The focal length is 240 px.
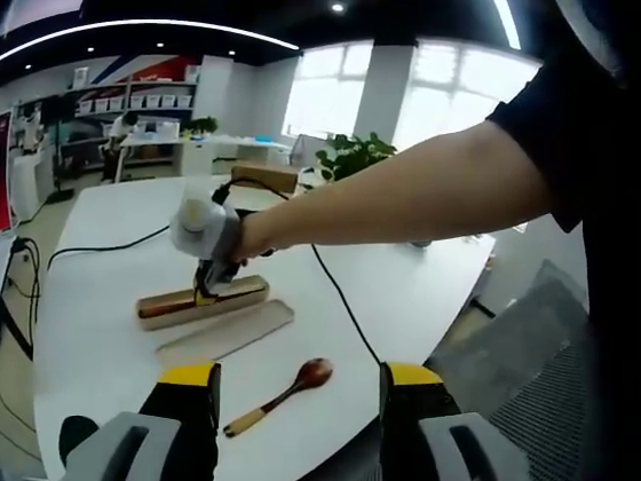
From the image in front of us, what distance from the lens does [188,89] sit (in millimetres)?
3858

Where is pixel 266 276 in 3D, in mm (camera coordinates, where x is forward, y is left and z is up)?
(480, 111, -73)

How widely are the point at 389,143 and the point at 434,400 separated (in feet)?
9.467

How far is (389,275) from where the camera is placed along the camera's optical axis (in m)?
0.612

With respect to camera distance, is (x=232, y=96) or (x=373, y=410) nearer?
(x=373, y=410)

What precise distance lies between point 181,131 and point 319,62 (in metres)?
2.455

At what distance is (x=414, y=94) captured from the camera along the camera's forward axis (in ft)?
7.387

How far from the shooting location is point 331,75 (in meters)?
3.128

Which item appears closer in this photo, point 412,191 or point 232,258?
point 412,191

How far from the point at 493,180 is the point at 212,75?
228.44 inches

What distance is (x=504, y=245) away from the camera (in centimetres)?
186.9

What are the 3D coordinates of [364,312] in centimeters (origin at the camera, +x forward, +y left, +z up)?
(45.4, -8.7, -13.9)

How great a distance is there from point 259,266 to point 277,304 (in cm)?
12.5

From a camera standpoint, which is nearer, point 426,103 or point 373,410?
point 373,410

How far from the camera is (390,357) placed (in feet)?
1.175

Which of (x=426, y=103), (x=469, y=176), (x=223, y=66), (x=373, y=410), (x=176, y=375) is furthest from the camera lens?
(x=223, y=66)

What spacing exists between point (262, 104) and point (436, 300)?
522.3 centimetres

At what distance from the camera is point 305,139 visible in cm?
284.9

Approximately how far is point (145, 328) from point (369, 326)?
381 millimetres

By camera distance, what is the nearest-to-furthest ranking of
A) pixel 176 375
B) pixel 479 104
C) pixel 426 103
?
pixel 176 375 < pixel 479 104 < pixel 426 103

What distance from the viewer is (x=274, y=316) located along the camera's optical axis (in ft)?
1.264

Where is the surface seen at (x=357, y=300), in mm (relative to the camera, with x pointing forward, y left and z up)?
(483, -77, -123)

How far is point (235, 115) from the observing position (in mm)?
4754
